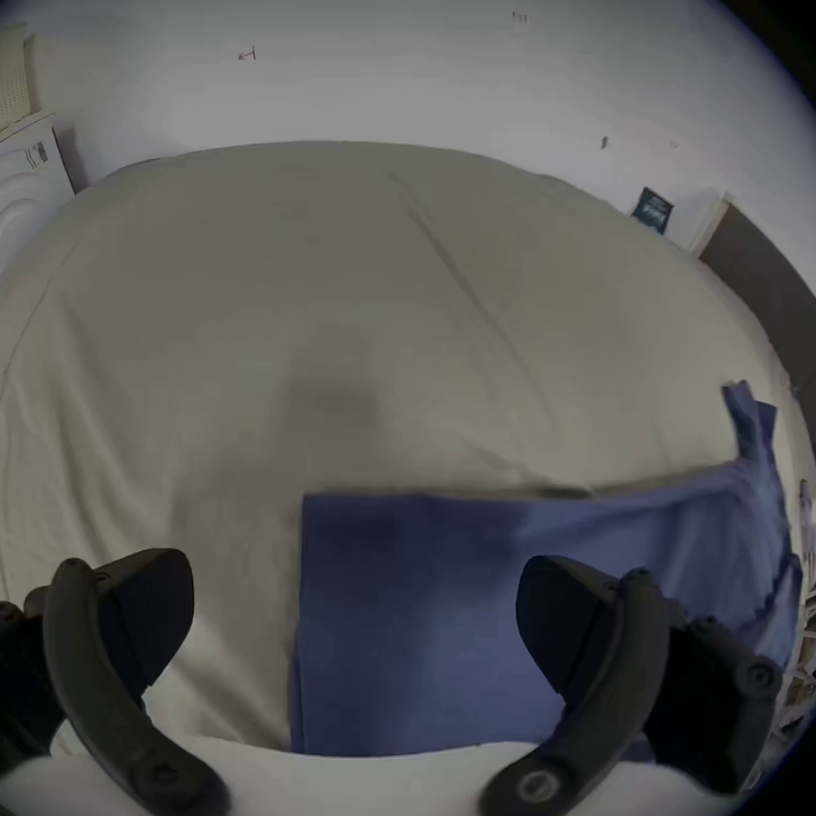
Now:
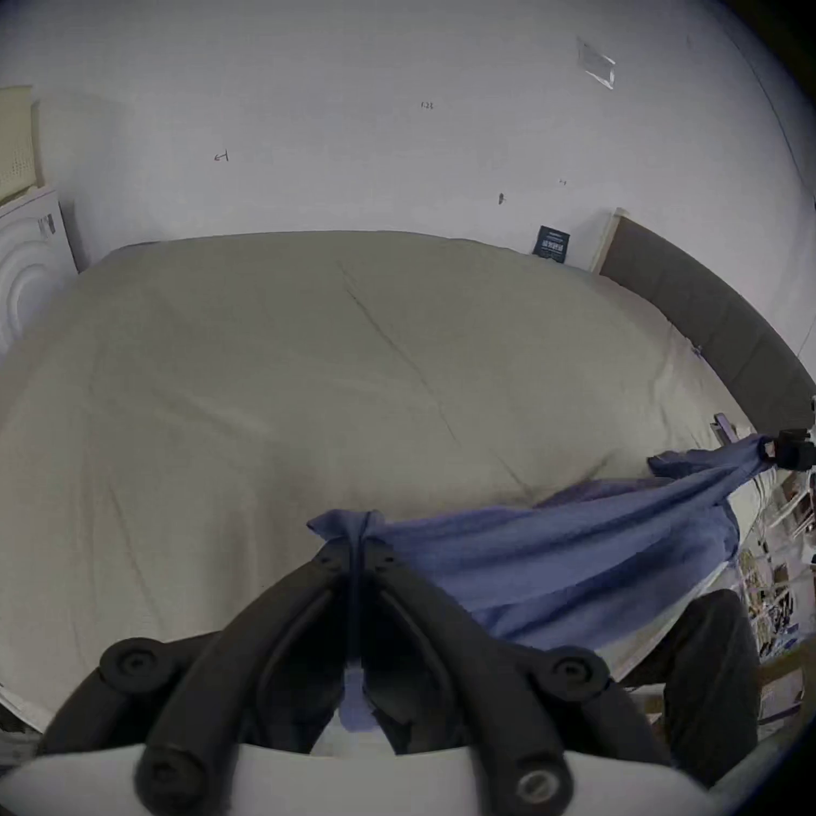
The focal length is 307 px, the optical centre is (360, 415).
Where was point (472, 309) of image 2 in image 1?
[599, 278]
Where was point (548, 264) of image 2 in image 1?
[649, 232]
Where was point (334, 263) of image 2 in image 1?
[389, 176]
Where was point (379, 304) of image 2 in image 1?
[462, 240]
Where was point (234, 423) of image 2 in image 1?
[144, 493]
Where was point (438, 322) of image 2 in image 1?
[560, 290]
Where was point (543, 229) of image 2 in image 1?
[646, 191]
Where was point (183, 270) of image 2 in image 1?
[176, 185]
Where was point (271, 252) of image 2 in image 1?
[300, 160]
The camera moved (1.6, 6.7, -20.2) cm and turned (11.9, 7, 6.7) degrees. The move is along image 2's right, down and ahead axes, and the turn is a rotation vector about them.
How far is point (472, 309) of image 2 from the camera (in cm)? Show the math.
Same point in image 1: (599, 278)
Lens distortion: too large to triangulate
Depth by eye ≈ 52.3 cm
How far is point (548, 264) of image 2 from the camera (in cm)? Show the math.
Same point in image 1: (649, 232)
Lens distortion: too large to triangulate
Depth by eye ≈ 92.4 cm
